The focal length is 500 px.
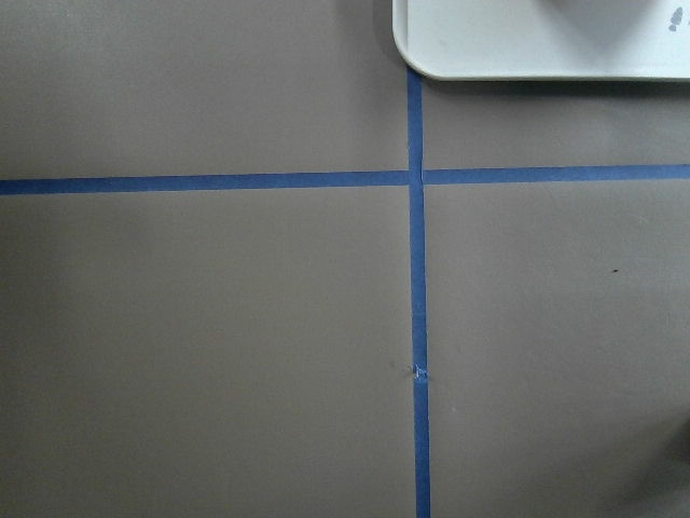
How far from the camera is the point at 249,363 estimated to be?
343 millimetres

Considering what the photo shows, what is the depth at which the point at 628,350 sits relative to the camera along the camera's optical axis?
0.348 metres

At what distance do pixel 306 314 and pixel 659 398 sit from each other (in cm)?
25.3

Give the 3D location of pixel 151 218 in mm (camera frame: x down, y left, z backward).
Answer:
(-29, 131, -338)

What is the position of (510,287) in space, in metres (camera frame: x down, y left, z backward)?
(0.018, -0.113, -0.345)

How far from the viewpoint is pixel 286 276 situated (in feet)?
1.120

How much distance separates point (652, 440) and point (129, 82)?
1.430ft

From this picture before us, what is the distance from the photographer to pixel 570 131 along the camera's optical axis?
34.1 centimetres

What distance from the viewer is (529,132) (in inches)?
13.42

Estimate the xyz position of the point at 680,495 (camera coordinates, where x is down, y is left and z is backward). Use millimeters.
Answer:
(166, -238, -353)

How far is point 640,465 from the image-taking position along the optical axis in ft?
1.153

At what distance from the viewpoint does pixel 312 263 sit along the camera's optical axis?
1.119 ft

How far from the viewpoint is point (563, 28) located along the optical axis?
0.335m

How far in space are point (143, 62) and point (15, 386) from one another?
9.30 inches

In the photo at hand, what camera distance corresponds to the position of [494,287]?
0.344 metres

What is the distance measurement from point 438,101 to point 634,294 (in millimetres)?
189

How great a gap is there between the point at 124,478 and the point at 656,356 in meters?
0.378

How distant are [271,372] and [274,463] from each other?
0.207 ft
